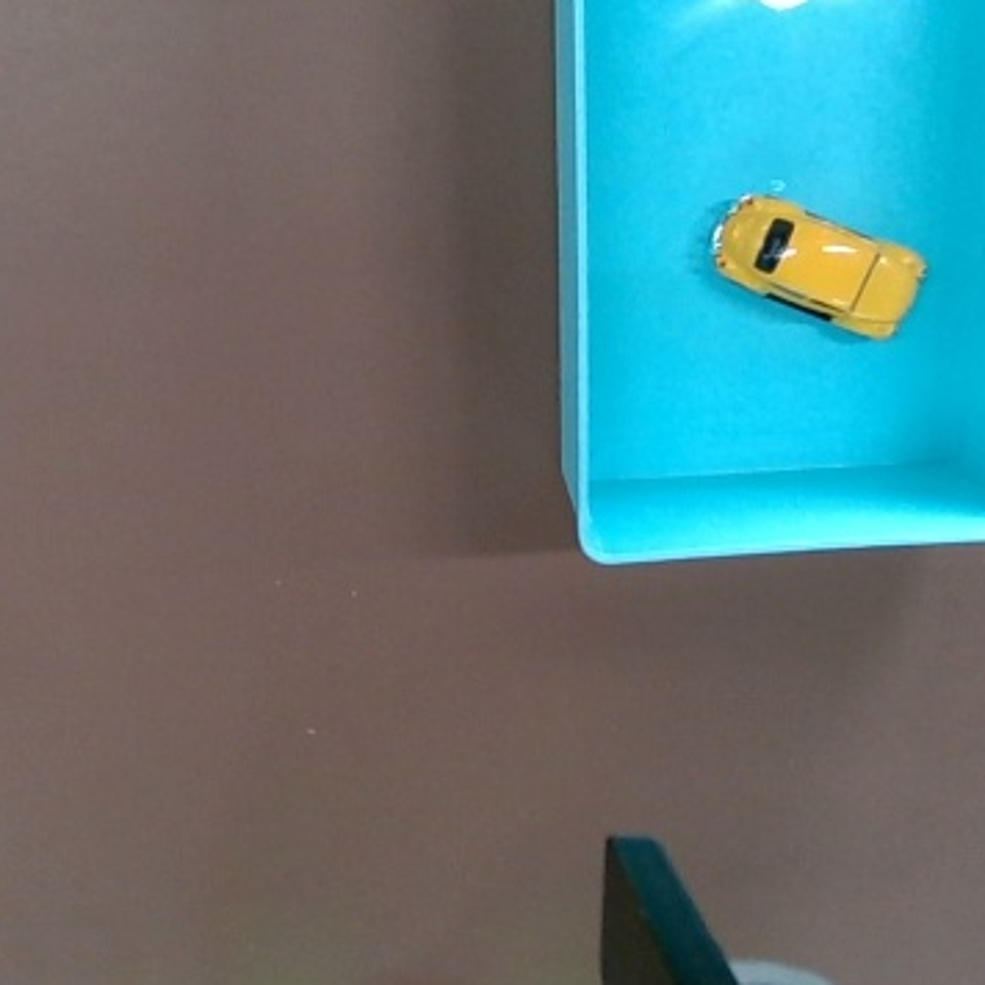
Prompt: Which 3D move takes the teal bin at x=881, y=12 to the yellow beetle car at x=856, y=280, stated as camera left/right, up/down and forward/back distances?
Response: 14 mm left / 134 mm down / 1 mm back

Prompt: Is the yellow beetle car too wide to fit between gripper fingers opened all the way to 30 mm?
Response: Yes

